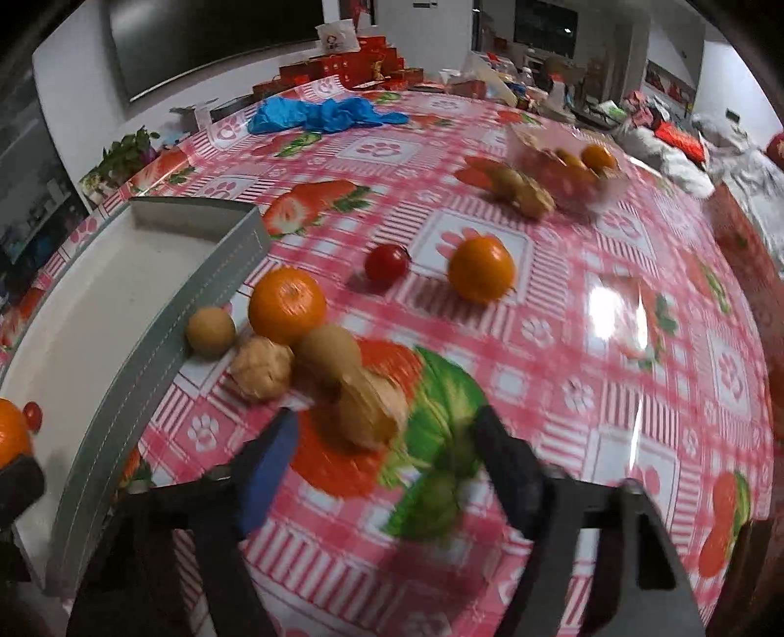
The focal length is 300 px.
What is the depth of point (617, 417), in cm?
11.6
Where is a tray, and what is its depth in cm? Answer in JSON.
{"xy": [167, 257], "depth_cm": 19.0}
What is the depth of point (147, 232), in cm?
21.6
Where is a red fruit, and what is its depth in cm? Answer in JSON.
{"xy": [387, 261], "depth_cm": 15.2}
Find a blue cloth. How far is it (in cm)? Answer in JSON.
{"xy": [279, 113], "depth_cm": 33.3}
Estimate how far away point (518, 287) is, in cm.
16.3
